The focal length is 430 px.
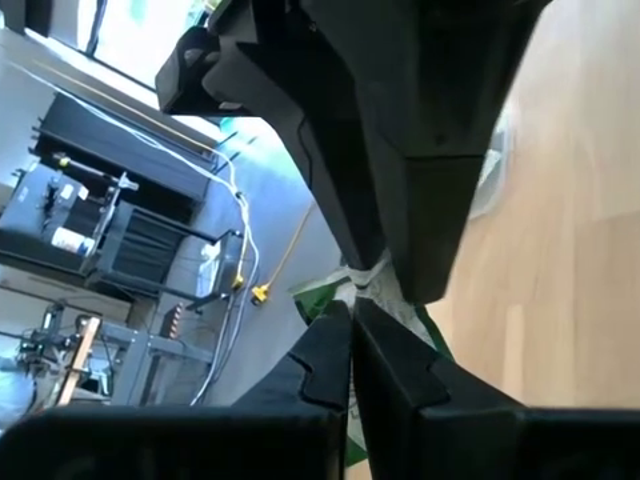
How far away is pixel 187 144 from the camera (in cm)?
408.5

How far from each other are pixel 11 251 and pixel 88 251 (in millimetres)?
1834

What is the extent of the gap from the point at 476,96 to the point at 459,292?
27.4 centimetres

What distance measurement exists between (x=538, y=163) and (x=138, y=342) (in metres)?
2.793

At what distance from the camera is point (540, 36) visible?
1.233 feet

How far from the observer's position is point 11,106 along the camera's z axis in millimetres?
3523

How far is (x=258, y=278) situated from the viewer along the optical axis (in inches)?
105.58

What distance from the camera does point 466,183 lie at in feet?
0.336

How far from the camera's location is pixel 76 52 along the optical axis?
3.644m

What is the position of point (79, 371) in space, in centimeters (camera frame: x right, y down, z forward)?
(-137.0, 74.7, 239.2)

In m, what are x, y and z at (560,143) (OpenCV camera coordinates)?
(0.177, -0.071, 0.320)

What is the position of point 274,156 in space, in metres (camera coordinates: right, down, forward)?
(-0.351, -0.631, 3.272)

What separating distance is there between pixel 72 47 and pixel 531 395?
439.3cm

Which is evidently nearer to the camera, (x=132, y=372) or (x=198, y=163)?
(x=132, y=372)

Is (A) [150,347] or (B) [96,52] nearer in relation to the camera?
(A) [150,347]

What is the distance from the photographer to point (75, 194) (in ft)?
8.813

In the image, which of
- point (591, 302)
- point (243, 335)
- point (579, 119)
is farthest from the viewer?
point (243, 335)

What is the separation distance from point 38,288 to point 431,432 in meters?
4.749

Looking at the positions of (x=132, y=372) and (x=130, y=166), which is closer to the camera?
(x=132, y=372)

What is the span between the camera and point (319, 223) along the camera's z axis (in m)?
2.317

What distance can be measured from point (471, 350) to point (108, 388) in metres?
2.823

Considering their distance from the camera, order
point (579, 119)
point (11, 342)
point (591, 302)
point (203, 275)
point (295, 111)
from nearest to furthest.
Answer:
point (295, 111) → point (591, 302) → point (579, 119) → point (203, 275) → point (11, 342)

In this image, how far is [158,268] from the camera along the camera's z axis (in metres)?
3.186
